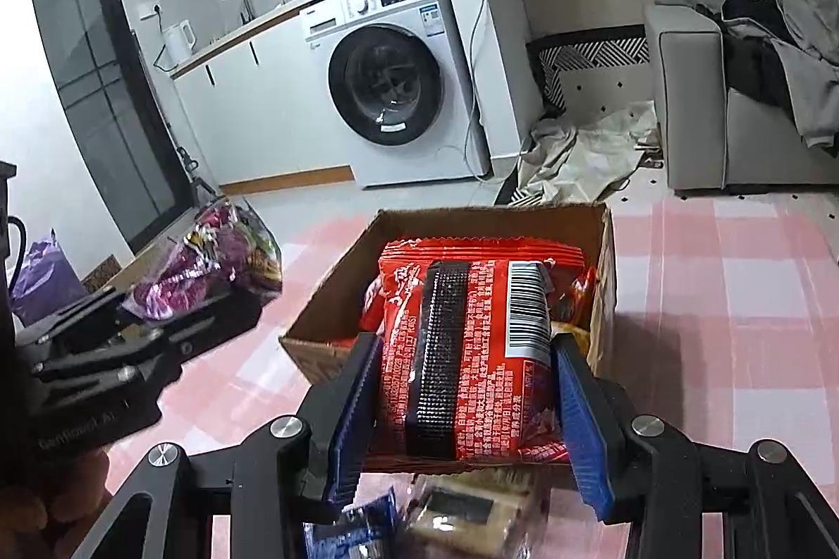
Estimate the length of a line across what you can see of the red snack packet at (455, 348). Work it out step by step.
Real size: about 4.3 cm
Endpoints: (383, 347), (549, 351)
Apparent size = sqrt((549 - 383)^2 + (351 - 347)^2) = 166 px
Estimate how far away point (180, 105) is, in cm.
238.4
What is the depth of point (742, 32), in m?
1.154
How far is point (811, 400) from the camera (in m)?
0.241
